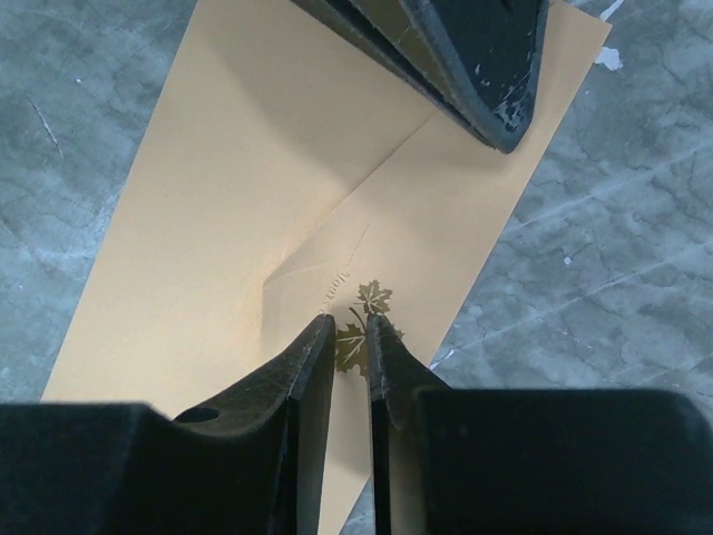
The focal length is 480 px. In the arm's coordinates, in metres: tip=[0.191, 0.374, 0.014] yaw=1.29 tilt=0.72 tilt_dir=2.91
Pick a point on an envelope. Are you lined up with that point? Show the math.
Envelope: pixel (316, 201)
Where the gripper would land, going straight down: (352, 321)
Offset right in the image ≈ -0.011 m
Offset up in the image ≈ 0.037 m
Image right, in the arm's axes = (cos(yaw), sin(yaw)) = (cos(1.29), sin(1.29)) = (0.277, 0.961)
Image up, in the arm's axes = (-sin(yaw), cos(yaw)) = (-0.961, 0.277)
Move = offset right · image right + offset up · image up = -0.011 · (0.277, 0.961) + 0.037 · (-0.961, 0.277) = (-0.039, 0.000) m
Goal = tip + move = (0.191, 0.374) + (-0.039, 0.000) = (0.152, 0.374) m
Length of the move = √((-0.039)² + 0.000²) = 0.039 m
Lined up (within 0.02 m)? 0.039 ≥ 0.02, so no
